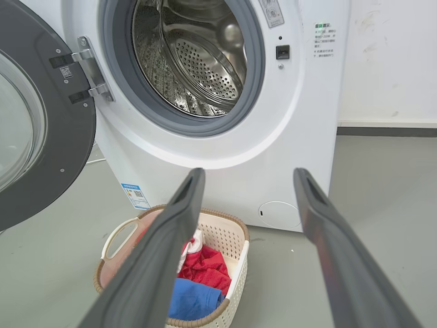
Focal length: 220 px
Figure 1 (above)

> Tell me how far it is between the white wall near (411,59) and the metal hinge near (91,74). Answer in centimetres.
about 100.9 cm
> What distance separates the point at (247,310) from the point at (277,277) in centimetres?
about 10.5 cm
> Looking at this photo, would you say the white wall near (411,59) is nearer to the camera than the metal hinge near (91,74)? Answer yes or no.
no
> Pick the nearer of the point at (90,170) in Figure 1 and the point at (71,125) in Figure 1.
the point at (71,125) in Figure 1
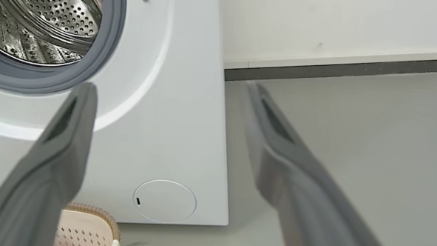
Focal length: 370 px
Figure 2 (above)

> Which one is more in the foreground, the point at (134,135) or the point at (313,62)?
the point at (134,135)
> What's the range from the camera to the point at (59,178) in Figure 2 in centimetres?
about 8.2 cm
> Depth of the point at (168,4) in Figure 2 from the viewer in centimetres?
about 47.6 cm
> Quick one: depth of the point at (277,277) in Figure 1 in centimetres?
about 54.5 cm
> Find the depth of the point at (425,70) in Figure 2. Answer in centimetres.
about 119.4 cm
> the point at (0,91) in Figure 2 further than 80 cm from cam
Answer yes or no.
no
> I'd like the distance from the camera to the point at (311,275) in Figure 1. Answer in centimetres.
about 52.8 cm
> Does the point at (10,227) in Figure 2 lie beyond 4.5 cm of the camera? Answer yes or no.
yes
